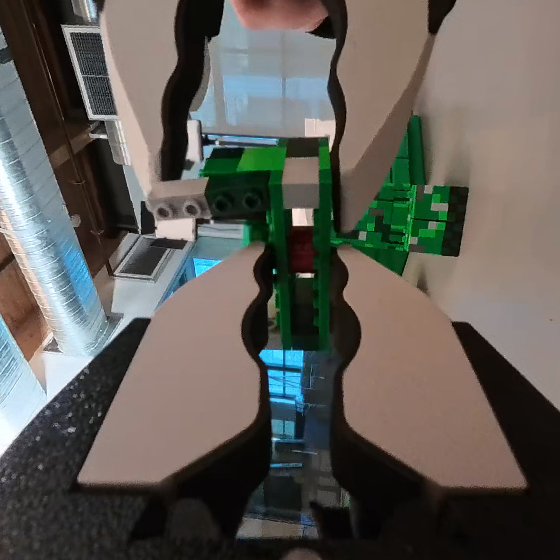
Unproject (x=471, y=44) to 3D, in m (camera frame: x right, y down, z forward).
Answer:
(0.200, -0.242, 0.431)

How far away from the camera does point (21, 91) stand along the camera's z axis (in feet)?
8.288

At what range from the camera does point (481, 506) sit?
2.34 inches

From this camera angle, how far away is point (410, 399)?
7.5cm

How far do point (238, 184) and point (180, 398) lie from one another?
0.059 metres

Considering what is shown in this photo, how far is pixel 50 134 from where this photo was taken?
364.0 cm

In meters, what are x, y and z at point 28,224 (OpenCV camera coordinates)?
(-1.558, -0.347, 2.753)

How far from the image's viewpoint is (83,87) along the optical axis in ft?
11.362

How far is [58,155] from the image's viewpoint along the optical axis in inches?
139.90

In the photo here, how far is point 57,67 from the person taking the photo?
12.350 ft

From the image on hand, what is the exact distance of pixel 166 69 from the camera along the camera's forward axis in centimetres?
11.8

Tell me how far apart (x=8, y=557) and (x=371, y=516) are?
56 millimetres

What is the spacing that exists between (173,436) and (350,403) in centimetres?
3.0

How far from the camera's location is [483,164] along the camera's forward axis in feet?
1.184

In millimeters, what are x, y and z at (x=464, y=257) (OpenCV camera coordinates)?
(173, -21, 389)
